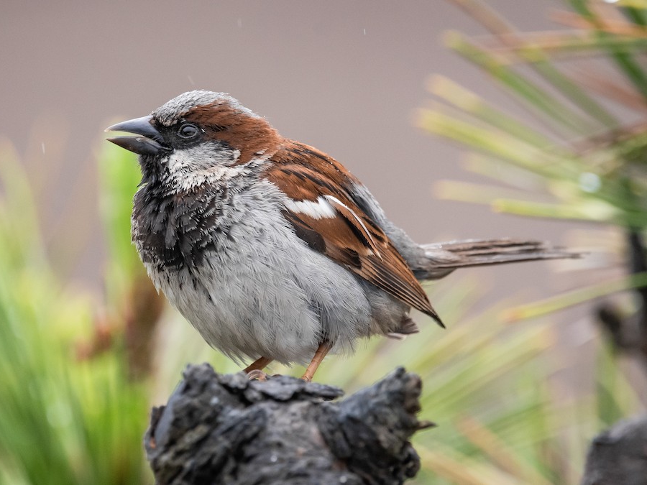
> How much jaw opening does the house sparrow require in m?
Around 0.068 m, I'd say.
